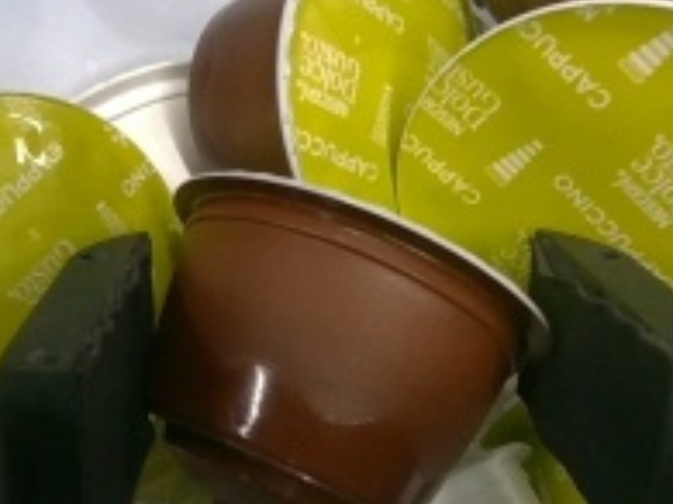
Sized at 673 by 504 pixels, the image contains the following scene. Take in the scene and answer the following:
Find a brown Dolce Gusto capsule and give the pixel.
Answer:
(329,357)

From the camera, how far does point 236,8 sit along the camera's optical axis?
111mm

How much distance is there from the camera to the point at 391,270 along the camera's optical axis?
2.99 inches

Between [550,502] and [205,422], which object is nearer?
[205,422]

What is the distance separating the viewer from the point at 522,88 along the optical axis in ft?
0.311

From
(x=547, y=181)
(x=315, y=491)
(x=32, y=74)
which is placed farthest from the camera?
(x=32, y=74)

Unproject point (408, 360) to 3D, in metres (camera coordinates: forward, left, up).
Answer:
(0.076, -0.007, -0.011)

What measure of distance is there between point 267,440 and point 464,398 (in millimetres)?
22

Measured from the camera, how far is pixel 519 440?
12.2 centimetres

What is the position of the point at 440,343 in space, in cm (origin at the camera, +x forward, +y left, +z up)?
(7.8, -1.0, -0.9)

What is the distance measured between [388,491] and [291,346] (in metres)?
0.017

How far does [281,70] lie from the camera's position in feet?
0.307

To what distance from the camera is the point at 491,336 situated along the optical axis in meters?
0.082

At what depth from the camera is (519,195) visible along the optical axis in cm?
9.8

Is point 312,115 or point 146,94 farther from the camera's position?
point 146,94

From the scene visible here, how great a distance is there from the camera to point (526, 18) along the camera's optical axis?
0.091m

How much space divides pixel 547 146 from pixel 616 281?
24mm
